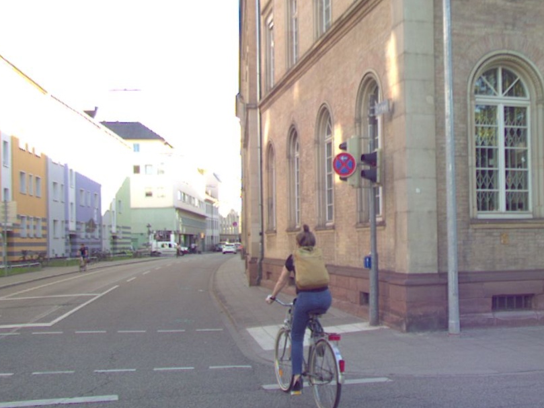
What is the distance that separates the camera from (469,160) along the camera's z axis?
10976 millimetres

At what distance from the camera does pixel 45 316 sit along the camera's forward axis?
15.2 metres

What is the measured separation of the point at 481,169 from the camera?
11.5 metres

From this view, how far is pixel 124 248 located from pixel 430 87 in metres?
67.7

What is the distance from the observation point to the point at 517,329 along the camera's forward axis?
10.5 metres

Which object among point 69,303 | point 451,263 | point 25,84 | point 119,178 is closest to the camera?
point 451,263

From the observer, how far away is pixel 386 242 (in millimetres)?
11790

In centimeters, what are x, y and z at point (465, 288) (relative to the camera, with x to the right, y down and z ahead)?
(321, 134, 1076)

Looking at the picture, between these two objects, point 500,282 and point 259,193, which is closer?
point 500,282

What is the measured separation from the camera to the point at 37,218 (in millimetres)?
48023

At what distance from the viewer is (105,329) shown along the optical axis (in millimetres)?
12688

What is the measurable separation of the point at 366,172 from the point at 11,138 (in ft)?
120

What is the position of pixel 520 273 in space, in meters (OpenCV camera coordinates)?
(4.23, 1.14, 11.02)

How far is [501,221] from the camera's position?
11.0 meters

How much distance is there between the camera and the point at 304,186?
17221 millimetres

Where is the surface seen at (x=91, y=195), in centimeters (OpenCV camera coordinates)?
(-1606, -71, 6237)

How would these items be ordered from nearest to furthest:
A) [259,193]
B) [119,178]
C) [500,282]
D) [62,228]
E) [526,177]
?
1. [500,282]
2. [526,177]
3. [259,193]
4. [62,228]
5. [119,178]

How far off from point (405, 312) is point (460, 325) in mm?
954

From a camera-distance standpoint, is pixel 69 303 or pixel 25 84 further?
pixel 25 84

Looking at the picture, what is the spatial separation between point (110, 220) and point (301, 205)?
54572 millimetres

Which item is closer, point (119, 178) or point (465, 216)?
point (465, 216)

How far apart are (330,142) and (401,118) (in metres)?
5.34

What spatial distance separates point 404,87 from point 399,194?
1695mm
